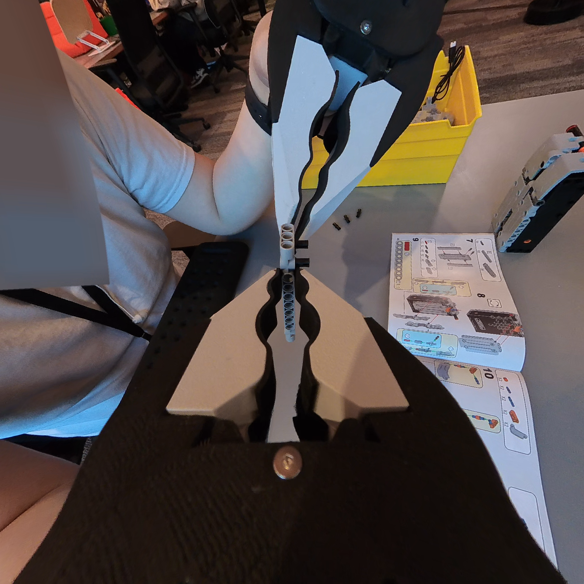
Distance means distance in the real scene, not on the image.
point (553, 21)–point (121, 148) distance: 3285 millimeters
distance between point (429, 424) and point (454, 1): 4277 millimeters
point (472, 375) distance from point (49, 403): 465 millimeters
